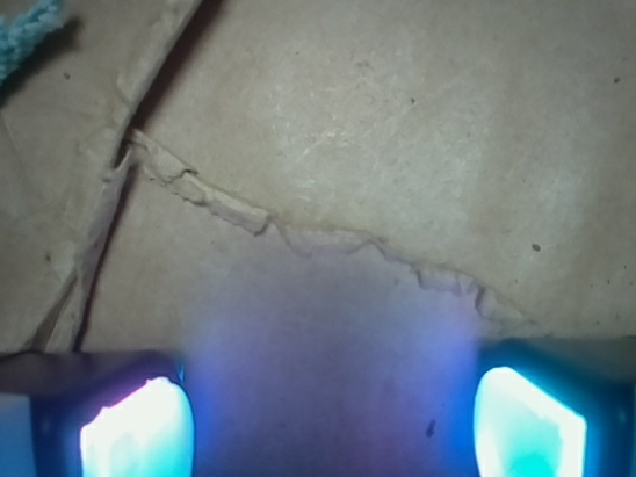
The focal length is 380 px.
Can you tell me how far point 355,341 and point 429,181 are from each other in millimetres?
29

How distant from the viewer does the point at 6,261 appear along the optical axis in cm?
6.0

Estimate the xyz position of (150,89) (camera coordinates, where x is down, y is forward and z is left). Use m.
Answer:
(-0.025, 0.063, 0.028)

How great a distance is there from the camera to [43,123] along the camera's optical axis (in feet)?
0.202

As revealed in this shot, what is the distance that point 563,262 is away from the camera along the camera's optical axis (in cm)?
6.2

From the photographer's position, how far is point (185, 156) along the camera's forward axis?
0.063 metres

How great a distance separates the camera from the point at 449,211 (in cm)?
6.3

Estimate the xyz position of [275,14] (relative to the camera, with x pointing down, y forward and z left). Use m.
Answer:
(-0.038, 0.063, 0.007)

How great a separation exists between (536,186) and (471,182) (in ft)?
0.036

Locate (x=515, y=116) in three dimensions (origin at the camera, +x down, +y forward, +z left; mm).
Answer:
(-20, 62, -33)

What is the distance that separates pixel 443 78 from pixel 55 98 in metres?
0.065

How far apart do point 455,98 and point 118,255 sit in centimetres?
6.1

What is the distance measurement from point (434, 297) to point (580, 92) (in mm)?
43

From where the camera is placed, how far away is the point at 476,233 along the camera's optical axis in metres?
0.062

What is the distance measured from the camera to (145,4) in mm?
61

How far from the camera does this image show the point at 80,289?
61mm

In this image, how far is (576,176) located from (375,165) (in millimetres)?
34

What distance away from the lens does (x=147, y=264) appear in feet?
0.204
